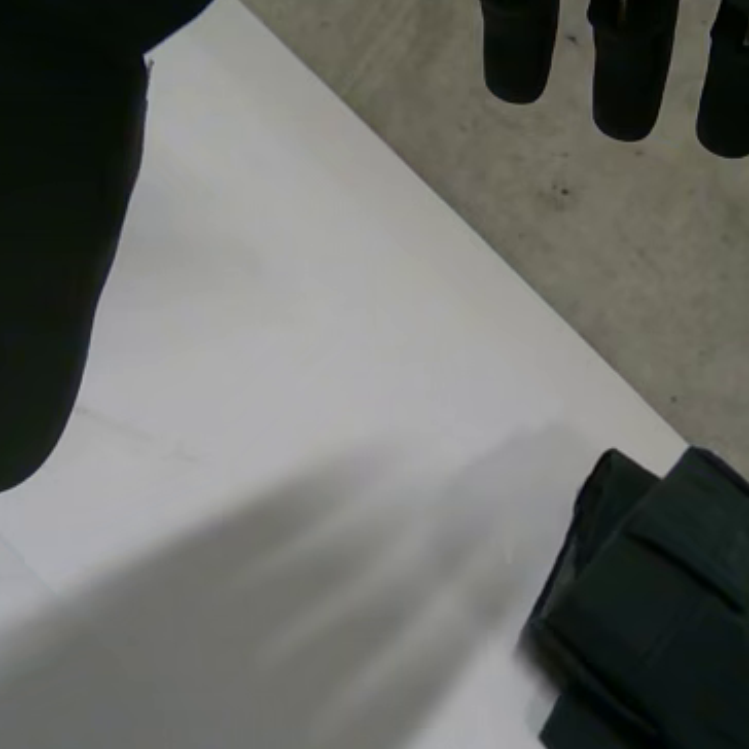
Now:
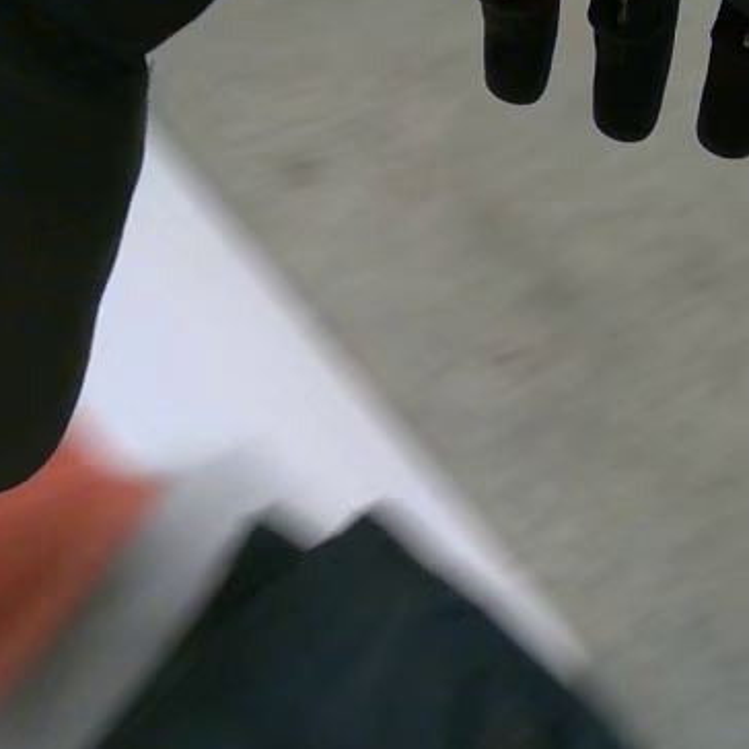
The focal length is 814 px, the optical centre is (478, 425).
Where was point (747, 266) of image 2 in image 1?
out of view
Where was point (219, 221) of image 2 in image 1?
[494, 255]
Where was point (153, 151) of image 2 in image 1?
[436, 205]
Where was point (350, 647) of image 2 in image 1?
[726, 532]
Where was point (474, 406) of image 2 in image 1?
[741, 387]
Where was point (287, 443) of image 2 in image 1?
[593, 422]
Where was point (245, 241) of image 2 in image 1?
[517, 270]
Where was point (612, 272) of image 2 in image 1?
out of view
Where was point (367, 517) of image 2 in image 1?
[697, 453]
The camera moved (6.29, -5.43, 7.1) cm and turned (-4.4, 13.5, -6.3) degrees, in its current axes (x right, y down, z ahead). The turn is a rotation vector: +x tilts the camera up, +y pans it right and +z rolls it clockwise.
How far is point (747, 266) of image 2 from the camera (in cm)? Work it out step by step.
Same point in image 1: out of view, so can't triangulate
Depth by eye: about 55.8 cm
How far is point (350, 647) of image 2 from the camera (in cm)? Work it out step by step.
Same point in image 1: (726, 532)
Lens distortion: small
With the camera's turn undone = (726, 532) rotated by (4.4, -13.5, 6.3) degrees = (517, 481)
Shift in x = 517 - 350 = 167 px
Pixels from centre = 517 - 478 = 39 px
Depth = (focal length * move right - pixels from centre * move ahead) / shift = (814 * 6.29 - 39 * 7.1) / 167 = (5120.06 - 276.9) / 167 = 4843.16 / 167 = 29.0 cm
